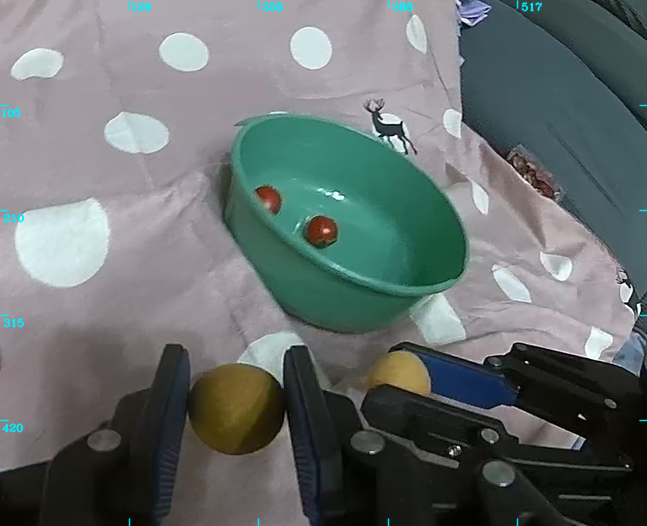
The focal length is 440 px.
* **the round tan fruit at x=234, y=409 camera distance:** 10.7 cm
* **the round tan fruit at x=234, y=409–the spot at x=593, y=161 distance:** 85.2 cm
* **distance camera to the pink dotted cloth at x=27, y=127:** 33.0 cm
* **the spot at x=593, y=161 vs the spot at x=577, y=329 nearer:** the spot at x=577, y=329
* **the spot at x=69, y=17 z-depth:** 42.0 cm
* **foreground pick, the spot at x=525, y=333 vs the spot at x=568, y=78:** the spot at x=525, y=333
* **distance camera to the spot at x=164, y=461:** 7.5 cm
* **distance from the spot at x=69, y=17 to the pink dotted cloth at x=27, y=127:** 21.0 cm
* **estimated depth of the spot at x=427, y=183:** 40.3 cm
